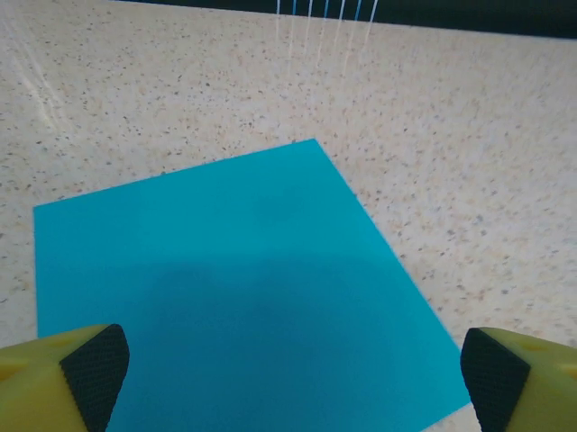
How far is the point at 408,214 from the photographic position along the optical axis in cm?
22.7

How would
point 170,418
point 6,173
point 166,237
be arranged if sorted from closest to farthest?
1. point 170,418
2. point 166,237
3. point 6,173

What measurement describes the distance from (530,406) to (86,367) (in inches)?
3.63

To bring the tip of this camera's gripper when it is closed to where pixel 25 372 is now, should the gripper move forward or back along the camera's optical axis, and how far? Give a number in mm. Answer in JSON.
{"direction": "back", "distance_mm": 24}

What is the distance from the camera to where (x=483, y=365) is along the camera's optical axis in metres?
0.083

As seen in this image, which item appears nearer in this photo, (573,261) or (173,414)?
(173,414)

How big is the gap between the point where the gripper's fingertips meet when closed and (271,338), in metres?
0.084

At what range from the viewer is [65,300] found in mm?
175

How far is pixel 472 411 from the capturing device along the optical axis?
0.160 meters

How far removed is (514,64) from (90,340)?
17.20 inches

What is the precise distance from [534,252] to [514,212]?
1.21 inches

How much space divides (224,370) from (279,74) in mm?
252

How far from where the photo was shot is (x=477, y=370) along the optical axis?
0.086 metres

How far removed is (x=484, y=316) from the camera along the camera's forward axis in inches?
7.43

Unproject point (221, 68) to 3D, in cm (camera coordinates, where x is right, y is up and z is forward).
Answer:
(-6.0, 13.1, 31.2)

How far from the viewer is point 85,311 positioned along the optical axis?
0.566 ft

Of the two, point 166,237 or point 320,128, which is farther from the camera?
point 320,128

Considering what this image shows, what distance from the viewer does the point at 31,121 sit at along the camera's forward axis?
253 millimetres

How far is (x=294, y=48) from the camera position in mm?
345

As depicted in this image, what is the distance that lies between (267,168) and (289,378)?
13.4cm

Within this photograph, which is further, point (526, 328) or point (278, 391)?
point (526, 328)

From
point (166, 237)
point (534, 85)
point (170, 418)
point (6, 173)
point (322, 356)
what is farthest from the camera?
point (534, 85)

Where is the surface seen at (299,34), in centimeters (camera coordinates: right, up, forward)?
(1.2, 18.9, 36.4)

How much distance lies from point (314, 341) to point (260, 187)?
4.06 inches

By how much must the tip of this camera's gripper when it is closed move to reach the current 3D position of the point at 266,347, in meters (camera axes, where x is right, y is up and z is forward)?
(-0.012, -0.030, 0.077)

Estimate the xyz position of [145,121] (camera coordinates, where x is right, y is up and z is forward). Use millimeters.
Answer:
(-107, 71, 262)

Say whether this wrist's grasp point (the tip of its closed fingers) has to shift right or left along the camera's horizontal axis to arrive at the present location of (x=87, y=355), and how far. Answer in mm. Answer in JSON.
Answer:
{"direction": "left", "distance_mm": 46}
